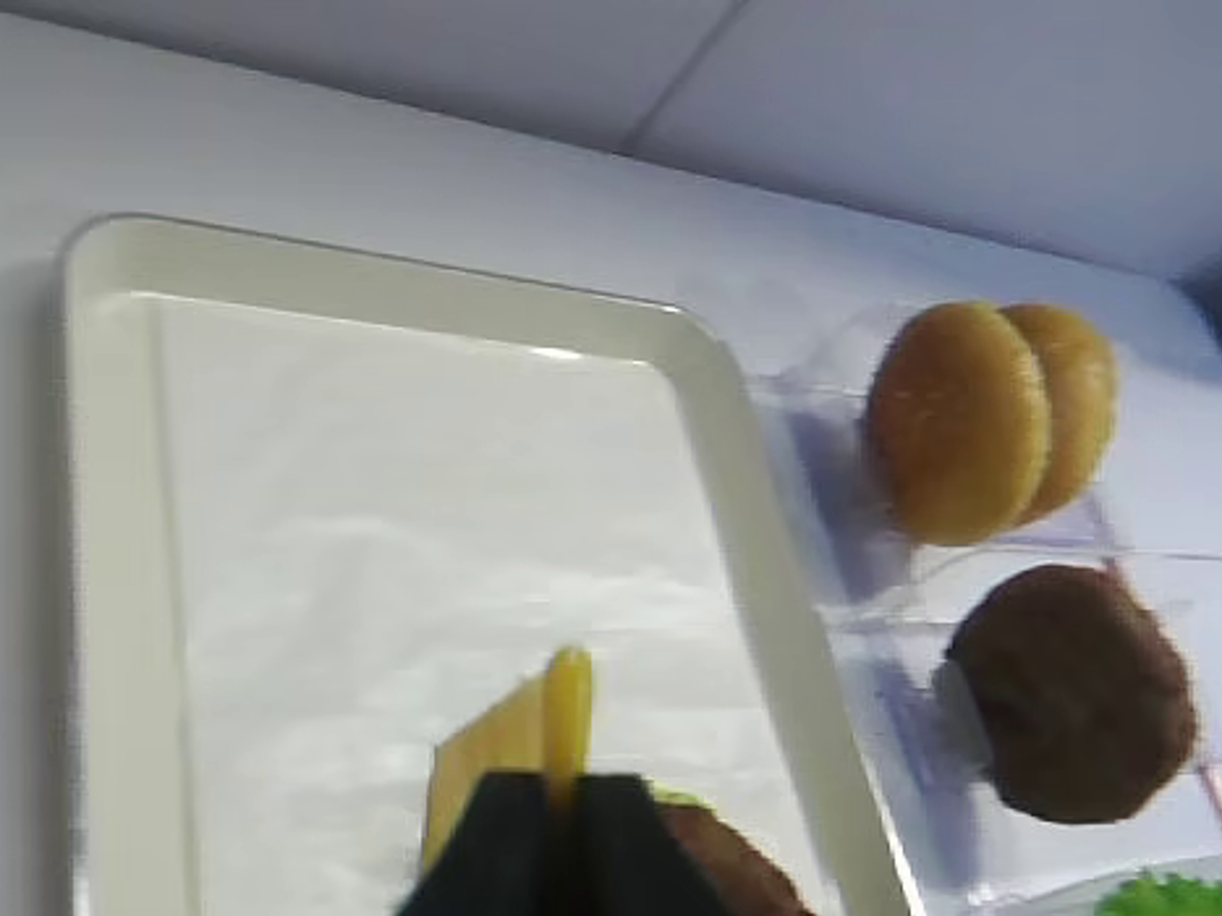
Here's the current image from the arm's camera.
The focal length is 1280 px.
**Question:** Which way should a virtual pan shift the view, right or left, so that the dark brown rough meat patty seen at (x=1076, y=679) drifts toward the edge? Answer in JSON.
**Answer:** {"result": "left"}

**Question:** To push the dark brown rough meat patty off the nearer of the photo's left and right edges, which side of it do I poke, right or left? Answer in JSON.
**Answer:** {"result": "left"}

